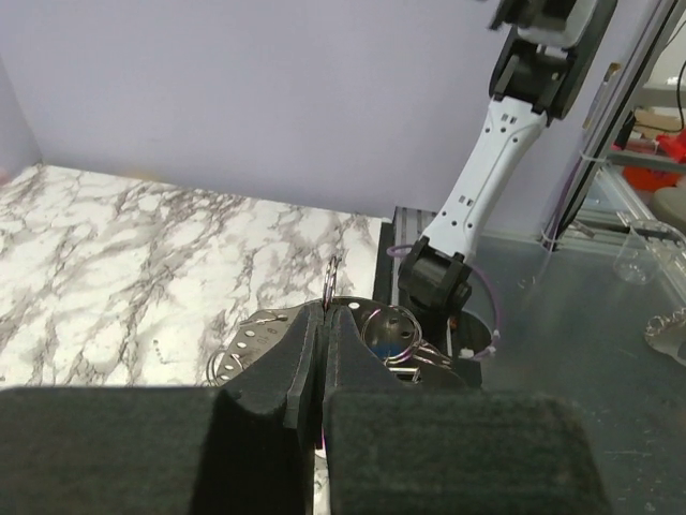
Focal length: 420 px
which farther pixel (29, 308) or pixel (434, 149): Pixel (434, 149).
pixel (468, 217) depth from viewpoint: 49.7 cm.
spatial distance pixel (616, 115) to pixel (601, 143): 4.6 cm.
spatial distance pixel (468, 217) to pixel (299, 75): 39.8 cm.
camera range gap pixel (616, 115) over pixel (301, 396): 56.7 cm.
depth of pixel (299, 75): 70.0 cm.
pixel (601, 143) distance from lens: 67.1 cm.
